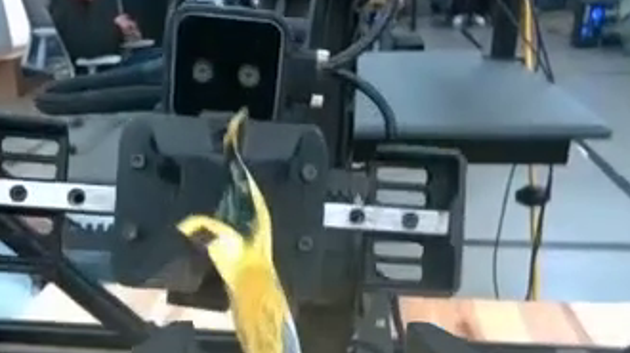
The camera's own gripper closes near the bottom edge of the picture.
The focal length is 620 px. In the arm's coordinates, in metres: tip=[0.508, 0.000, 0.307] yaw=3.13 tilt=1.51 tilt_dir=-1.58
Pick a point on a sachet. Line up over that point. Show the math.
Sachet: pixel (270, 325)
Where the gripper would land: below the picture
Gap right in the picture ≈ -0.006 m
Gap up in the picture ≈ 0.009 m
Picture right, in the arm's axes = (cos(yaw), sin(yaw)) = (cos(3.13), sin(3.13)) = (-1.000, 0.012)
Picture up, in the arm's axes = (-sin(yaw), cos(yaw)) = (-0.012, -1.000)
Move = gap right * picture right + gap up * picture up = -0.006 * (-1.000, 0.012) + 0.009 * (-0.012, -1.000) = (0.006, -0.009) m
New position = tip + move = (0.508, 0.000) + (0.006, -0.009) = (0.514, -0.009) m
Distance to move = sqrt(0.006^2 + (-0.009)^2) = 0.011 m
Lined up to begin with (within 0.02 m)? 0.011 < 0.02, so yes
